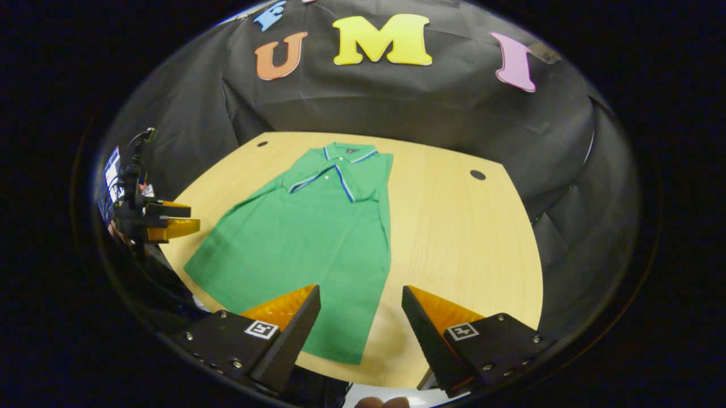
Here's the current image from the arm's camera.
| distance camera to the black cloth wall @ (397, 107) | 54.6 cm |
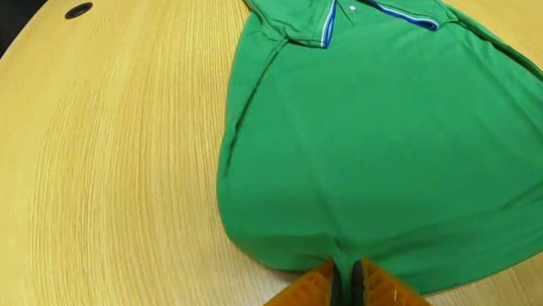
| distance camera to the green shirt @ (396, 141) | 23.5 cm |
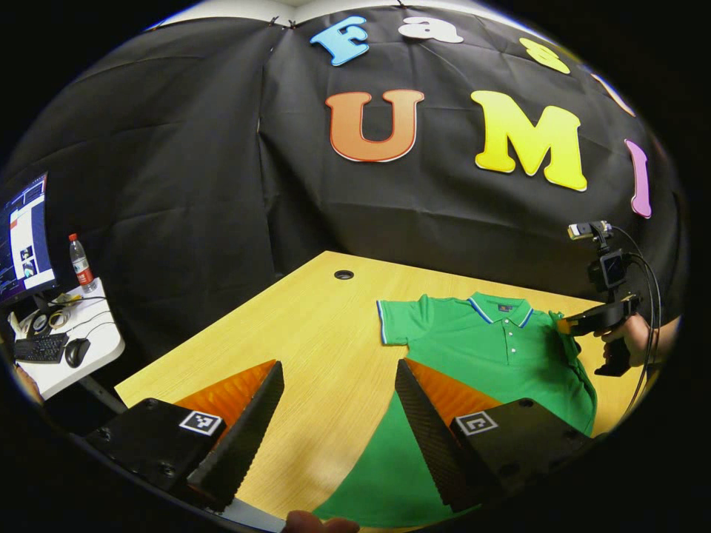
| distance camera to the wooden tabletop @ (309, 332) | 39.7 cm |
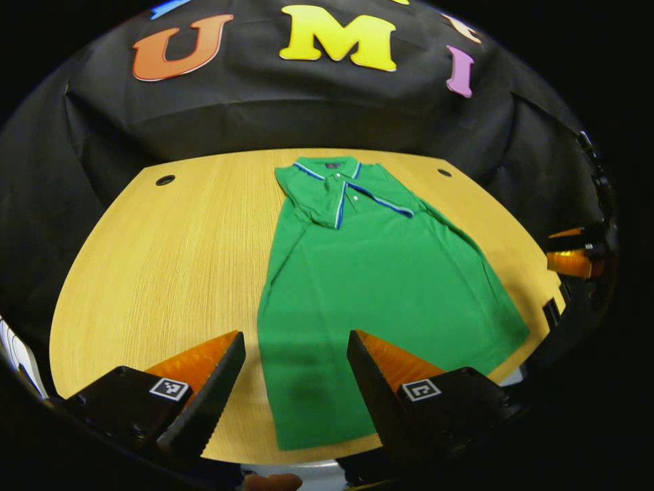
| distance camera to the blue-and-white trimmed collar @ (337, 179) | 44.5 cm |
